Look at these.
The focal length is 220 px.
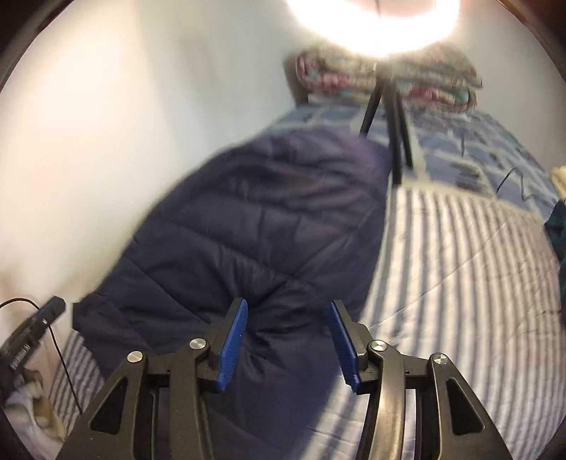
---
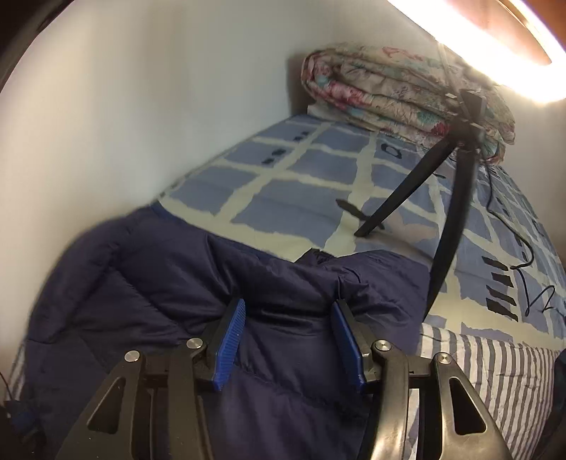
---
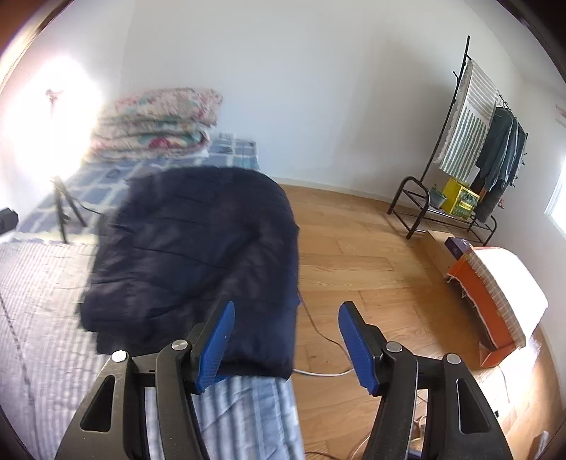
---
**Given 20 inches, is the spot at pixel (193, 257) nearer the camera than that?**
yes

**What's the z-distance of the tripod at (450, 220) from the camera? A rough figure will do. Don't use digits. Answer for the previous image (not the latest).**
six inches

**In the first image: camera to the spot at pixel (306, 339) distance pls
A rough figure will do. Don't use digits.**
six inches

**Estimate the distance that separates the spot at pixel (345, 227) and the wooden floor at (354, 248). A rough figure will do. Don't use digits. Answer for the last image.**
eight inches

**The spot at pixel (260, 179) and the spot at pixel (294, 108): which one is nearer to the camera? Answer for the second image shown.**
the spot at pixel (260, 179)

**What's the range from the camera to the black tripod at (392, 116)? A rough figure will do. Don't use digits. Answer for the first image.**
eleven inches

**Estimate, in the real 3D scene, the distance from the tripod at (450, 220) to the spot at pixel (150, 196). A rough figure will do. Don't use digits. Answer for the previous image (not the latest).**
seventeen inches

